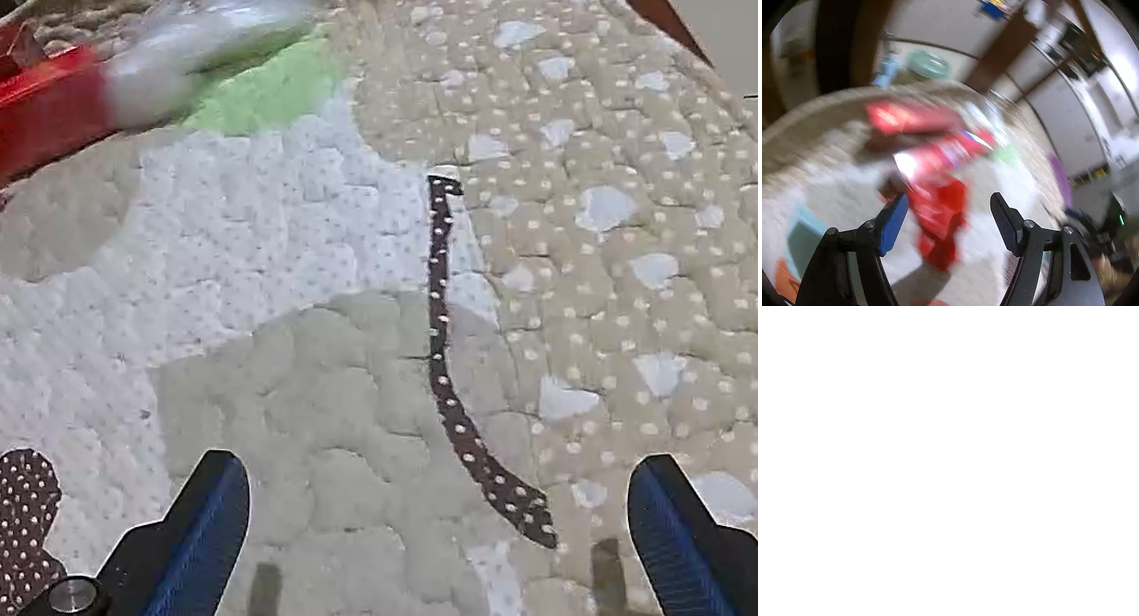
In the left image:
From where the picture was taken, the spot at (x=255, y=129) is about 26 centimetres away.
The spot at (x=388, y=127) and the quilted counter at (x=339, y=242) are 5 centimetres apart.
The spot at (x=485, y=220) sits 20 centimetres from the camera.
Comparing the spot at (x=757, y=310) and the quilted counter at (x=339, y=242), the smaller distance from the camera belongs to the spot at (x=757, y=310).
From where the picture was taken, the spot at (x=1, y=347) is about 23 centimetres away.
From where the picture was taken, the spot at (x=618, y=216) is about 19 centimetres away.
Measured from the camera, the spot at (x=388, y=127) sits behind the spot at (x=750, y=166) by 6 centimetres.
